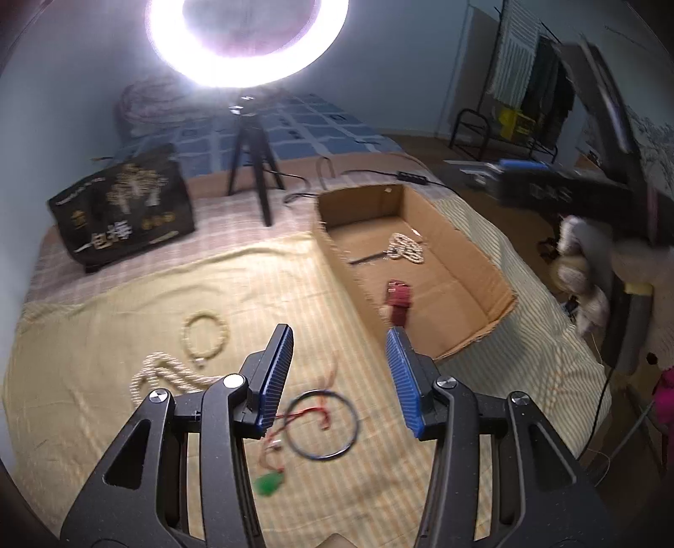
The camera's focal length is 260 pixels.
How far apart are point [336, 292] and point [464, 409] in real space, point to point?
259 mm
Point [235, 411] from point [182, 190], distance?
357 mm
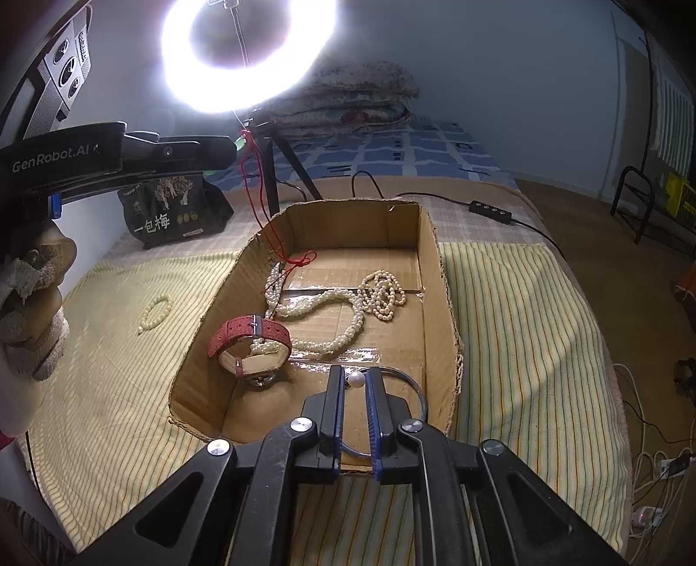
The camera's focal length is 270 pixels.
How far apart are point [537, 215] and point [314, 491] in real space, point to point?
529 mm
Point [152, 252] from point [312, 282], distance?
389 mm
